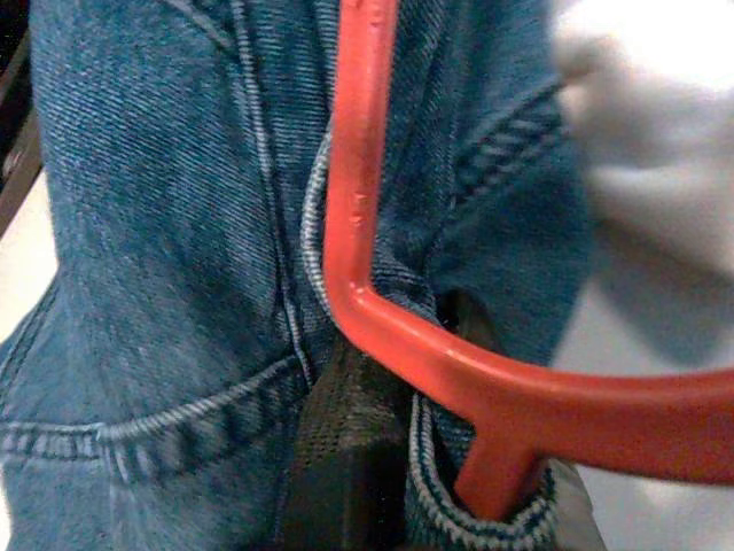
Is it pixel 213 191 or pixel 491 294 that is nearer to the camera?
pixel 213 191

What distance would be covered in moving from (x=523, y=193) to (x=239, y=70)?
6.1 centimetres

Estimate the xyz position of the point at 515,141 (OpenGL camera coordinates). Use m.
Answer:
(0.029, 0.026, -0.091)

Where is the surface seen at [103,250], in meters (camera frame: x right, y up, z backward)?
(-0.044, 0.004, -0.078)

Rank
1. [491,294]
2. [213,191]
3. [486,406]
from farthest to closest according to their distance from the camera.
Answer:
[491,294], [213,191], [486,406]

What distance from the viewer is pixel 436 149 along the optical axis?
86mm

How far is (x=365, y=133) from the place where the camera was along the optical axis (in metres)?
0.063

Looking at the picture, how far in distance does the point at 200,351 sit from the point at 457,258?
0.178ft

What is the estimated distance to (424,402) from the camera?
0.059 metres

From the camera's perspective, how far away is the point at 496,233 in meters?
0.102

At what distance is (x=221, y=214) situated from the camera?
0.252 ft

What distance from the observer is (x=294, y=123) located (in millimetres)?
72

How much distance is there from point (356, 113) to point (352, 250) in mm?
19

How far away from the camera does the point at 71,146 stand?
0.232 feet

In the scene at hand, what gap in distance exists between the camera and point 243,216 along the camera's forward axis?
0.078 m

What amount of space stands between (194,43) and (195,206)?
0.025m

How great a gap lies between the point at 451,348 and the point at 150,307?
0.053 metres

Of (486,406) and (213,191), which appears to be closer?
(486,406)

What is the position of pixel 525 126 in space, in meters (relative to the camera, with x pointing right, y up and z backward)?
(0.030, 0.028, -0.088)

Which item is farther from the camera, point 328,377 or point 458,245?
point 458,245

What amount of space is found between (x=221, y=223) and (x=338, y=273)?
0.024 meters

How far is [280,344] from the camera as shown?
0.276 ft

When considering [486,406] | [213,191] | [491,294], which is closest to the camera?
[486,406]
